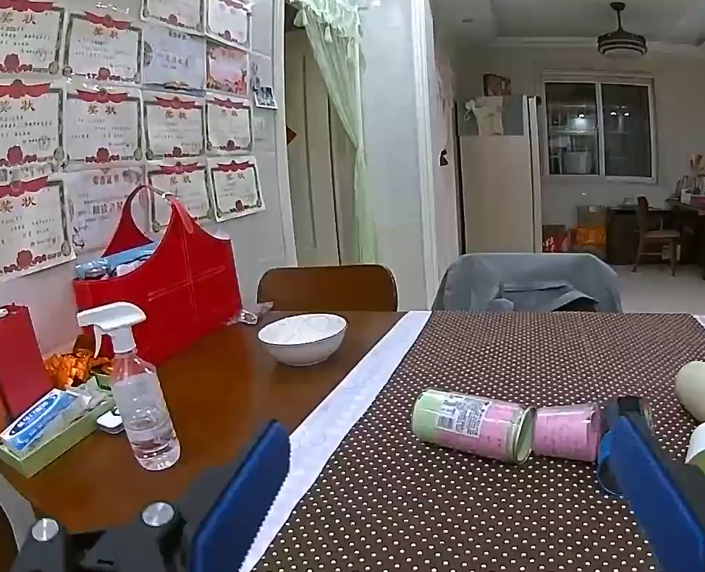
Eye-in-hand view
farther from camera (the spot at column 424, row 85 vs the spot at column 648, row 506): the spot at column 424, row 85
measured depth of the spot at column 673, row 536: 62 millimeters
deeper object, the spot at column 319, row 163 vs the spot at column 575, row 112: the spot at column 575, row 112
